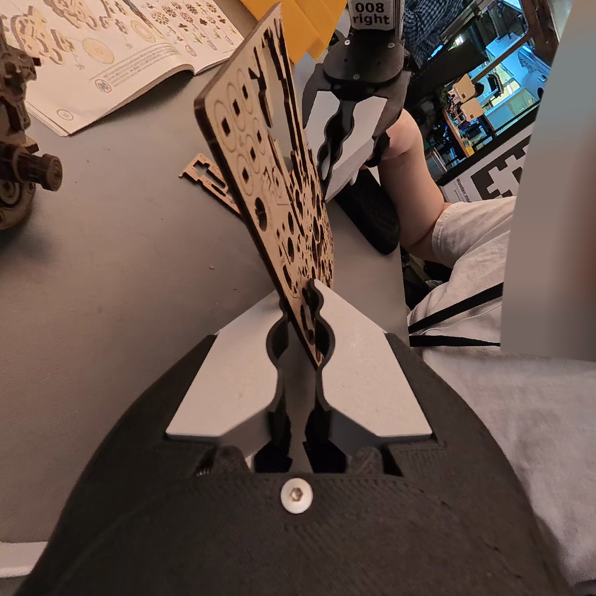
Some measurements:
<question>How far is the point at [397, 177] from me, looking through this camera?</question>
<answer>15.0 inches.</answer>
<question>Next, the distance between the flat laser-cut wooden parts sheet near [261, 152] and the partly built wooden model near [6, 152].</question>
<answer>3.6 inches.</answer>
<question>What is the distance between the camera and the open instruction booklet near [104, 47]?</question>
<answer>6.9 inches.</answer>
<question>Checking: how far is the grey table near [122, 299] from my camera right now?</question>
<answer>5.3 inches.</answer>
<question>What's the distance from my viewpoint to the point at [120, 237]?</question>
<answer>5.8 inches.</answer>
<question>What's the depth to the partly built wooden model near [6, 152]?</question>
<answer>3.9 inches.</answer>
